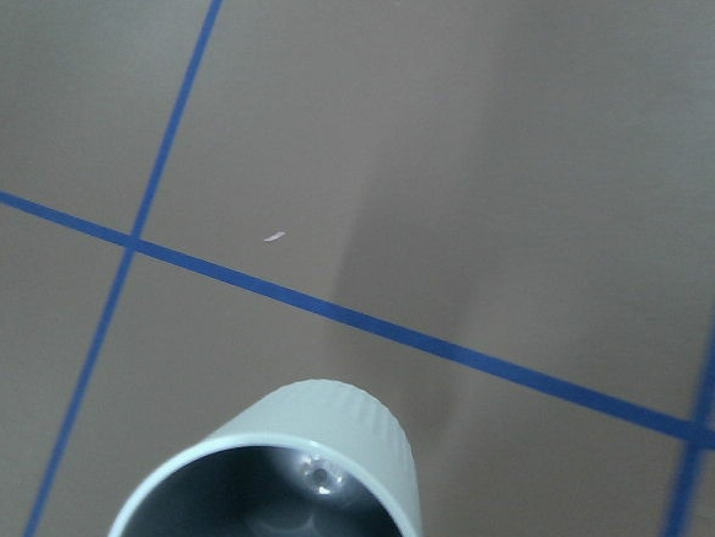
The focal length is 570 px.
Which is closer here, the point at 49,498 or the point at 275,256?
the point at 275,256

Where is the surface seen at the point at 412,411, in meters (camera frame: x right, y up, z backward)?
(0.033, -0.086, -0.342)

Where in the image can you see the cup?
[286,487]

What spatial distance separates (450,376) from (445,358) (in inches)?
0.44

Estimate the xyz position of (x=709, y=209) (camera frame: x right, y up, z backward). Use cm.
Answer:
(19.2, 3.2, -30.5)

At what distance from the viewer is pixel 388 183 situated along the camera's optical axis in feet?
1.229

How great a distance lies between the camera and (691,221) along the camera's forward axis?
30.7 cm

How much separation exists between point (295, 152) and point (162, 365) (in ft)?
0.588

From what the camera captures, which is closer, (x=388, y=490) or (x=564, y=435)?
(x=388, y=490)

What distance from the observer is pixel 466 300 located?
343 mm

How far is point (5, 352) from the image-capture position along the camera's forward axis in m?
0.467

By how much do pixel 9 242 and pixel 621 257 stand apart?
476 mm

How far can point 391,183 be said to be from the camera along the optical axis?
0.374 meters

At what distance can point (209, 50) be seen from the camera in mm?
450

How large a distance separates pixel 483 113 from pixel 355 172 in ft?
0.301

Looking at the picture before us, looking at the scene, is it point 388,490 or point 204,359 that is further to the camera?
point 204,359

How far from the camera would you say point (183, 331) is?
410 millimetres

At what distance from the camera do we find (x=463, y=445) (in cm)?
32.8
